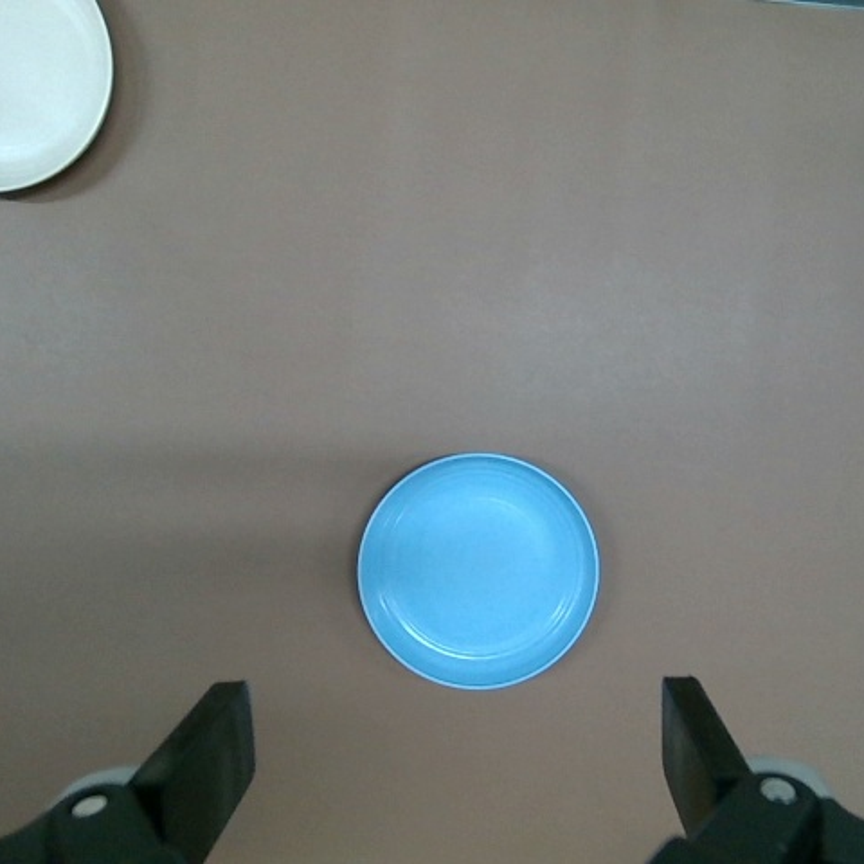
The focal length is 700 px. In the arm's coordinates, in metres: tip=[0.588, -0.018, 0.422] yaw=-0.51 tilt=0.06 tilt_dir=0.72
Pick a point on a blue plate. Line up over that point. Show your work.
Blue plate: at (477, 567)
Spot straight below the gripper: (476, 478)
Error right in the picture: about 0.000 m
Error up in the picture: about -0.076 m
Picture right, in the arm's axes = (cos(yaw), sin(yaw)) = (cos(-0.51), sin(-0.51)) = (0.873, -0.488)
Picture up, in the arm's axes = (-sin(yaw), cos(yaw)) = (0.488, 0.873)
Move = error right * picture right + error up * picture up = 0.000 * (0.873, -0.488) + (-0.076) * (0.488, 0.873) = (-0.037, -0.066) m
Target = tip + move = (0.588, -0.018) + (-0.037, -0.066) = (0.551, -0.084) m
Length of the move = sqrt((-0.037)^2 + (-0.066)^2) = 0.076 m
Lined up to begin with (within 0.02 m)? 0.076 >= 0.02, so no
